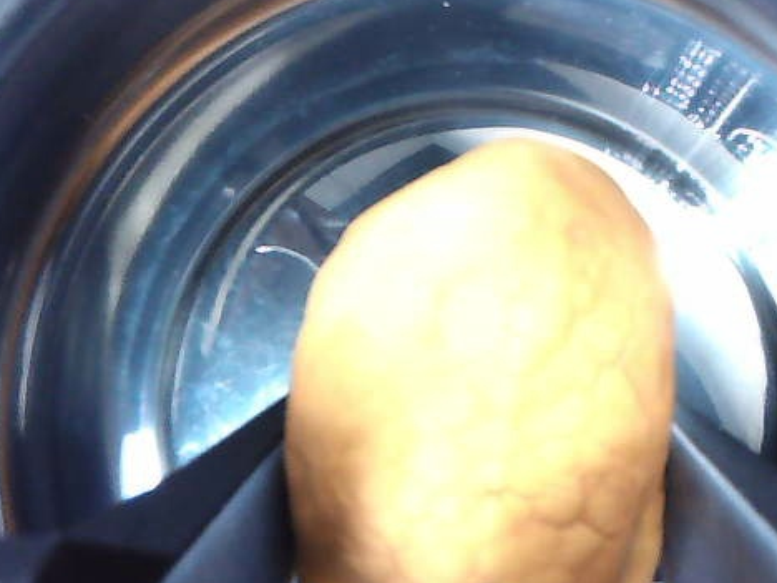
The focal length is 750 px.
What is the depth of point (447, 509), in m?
0.088
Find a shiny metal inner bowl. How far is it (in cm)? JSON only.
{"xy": [120, 276], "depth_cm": 16.1}
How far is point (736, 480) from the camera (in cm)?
10.0
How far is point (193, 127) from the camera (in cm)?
15.7
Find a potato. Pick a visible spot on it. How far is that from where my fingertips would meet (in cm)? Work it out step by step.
Where the fingertips would meet: at (479, 399), depth ≈ 13.4 cm
Potato: at (483, 416), depth ≈ 9.0 cm
Forward = object depth - fingertip depth = 9.0 - 13.4 = -4.4 cm
Right of the fingertips ≈ 0.1 cm
Down from the fingertips ≈ -0.7 cm
Distance = √(forward² + right² + down²) = √((-4.4)² + 0.1² + (-0.7)²) = 4.5 cm
